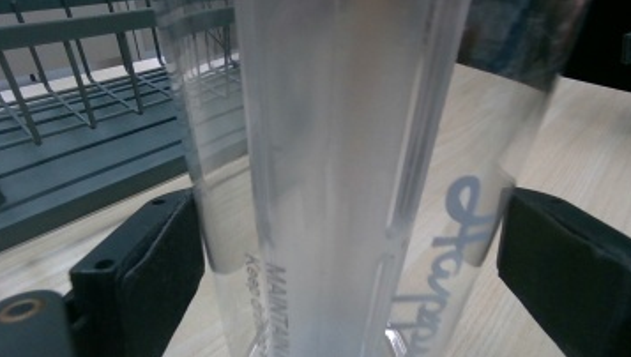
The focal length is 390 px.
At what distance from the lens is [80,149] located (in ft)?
0.770

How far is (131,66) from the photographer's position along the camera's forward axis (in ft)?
0.702

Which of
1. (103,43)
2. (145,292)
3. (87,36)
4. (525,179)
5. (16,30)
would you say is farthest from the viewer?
(103,43)

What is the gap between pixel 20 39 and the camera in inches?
6.70

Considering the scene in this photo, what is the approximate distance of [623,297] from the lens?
6.2cm

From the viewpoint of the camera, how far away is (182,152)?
25.5 centimetres

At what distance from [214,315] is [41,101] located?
0.189 m

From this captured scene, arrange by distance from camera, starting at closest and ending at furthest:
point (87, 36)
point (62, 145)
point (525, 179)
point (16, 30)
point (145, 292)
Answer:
1. point (145, 292)
2. point (16, 30)
3. point (87, 36)
4. point (62, 145)
5. point (525, 179)

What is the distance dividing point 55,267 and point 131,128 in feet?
0.340

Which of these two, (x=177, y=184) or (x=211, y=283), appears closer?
(x=211, y=283)

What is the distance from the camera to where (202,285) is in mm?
180

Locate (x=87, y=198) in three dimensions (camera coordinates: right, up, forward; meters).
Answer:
(-0.129, -0.012, 0.218)

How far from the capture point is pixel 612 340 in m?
0.065

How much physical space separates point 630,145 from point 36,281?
16.23 inches

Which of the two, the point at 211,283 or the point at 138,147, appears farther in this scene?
the point at 138,147

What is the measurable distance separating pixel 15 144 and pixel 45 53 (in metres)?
1.498

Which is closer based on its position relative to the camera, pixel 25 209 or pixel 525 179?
pixel 25 209

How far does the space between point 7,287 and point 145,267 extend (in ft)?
0.519

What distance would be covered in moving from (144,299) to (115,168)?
0.189 meters

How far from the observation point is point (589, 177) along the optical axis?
264mm

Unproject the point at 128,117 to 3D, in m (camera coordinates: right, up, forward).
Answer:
(-0.127, 0.041, 0.261)

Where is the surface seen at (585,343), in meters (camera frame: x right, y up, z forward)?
(0.050, -0.031, 0.070)

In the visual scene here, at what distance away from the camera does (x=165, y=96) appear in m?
0.280
